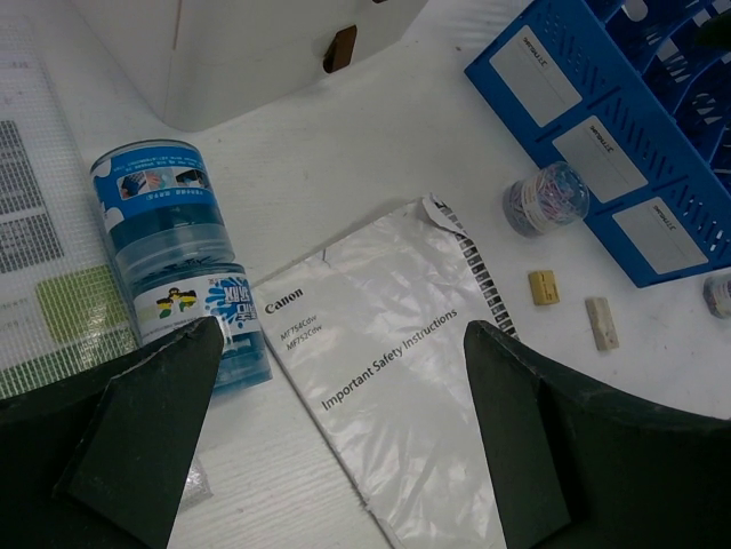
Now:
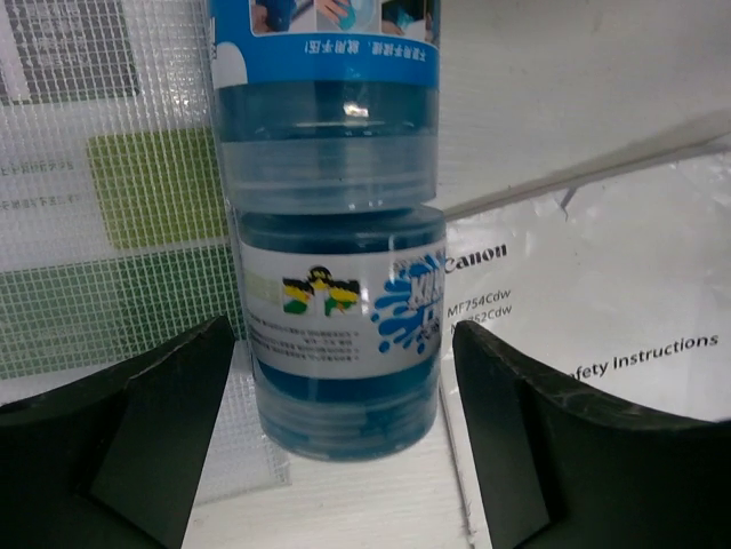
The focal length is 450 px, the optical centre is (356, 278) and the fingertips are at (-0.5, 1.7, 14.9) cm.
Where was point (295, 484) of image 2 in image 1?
[215, 492]
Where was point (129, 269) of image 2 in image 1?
[67, 352]
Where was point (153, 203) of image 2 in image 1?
[79, 310]
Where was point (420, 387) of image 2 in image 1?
[250, 349]
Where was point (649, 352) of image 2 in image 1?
[422, 332]
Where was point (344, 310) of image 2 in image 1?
[189, 306]
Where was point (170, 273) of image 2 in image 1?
[96, 350]
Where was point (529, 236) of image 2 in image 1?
[311, 280]
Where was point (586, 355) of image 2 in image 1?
[383, 344]
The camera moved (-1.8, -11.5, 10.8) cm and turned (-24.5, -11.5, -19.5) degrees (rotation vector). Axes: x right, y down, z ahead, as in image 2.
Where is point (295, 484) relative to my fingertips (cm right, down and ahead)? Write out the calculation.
Same point in image 1: (215, 492)
Lens distortion: small
Corrected for the turn = (215, 492) rotated by (24.5, 11.5, 19.5) degrees = (292, 247)
Disparity in y = 247 - 484 = -237 px
Pixels from centre = 247 - 278 = -31 px
Depth = (focal length × move down - pixels from centre × move ahead) / disparity = (450 × (-11.5) - (-31) × 10.8) / (-237) = (-5175 - (-334.8)) / (-237) = -4840.2 / (-237) = 20.4 cm
Right of the camera = (x - centre x) × depth / focal length = (295 - 356) × 20.4 / 450 = -2.8 cm
Down from the camera = (y - centre y) × depth / focal length = (484 - 278) × 20.4 / 450 = 9.3 cm
From the fingertips = (right, down, depth) - fingertips = (-2.8, 9.3, 20.4) - (-0.5, 1.7, 14.9) = (-2.3, 7.6, 5.5) cm
Between the fingers? no
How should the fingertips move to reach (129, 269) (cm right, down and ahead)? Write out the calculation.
Same point in image 1: (67, 352)
Lens distortion: small
Corrected for the turn = (67, 352) rotated by (24.5, 11.5, 19.5) degrees = (192, 77)
Disparity in y = 77 - 269 = -192 px
Pixels from centre = 77 - 278 = -201 px
Depth = (focal length × move down - pixels from centre × move ahead) / disparity = (450 × (-11.5) - (-201) × 10.8) / (-192) = (-5175 - (-2170.8)) / (-192) = -3004.2 / (-192) = 15.6 cm
Right of the camera = (x - centre x) × depth / focal length = (129 - 356) × 15.6 / 450 = -7.9 cm
Down from the camera = (y - centre y) × depth / focal length = (269 - 278) × 15.6 / 450 = -0.3 cm
From the fingertips = (right, down, depth) - fingertips = (-7.9, -0.3, 15.6) - (-0.5, 1.7, 14.9) = (-7.4, -2.0, 0.7) cm
Between the fingers? no
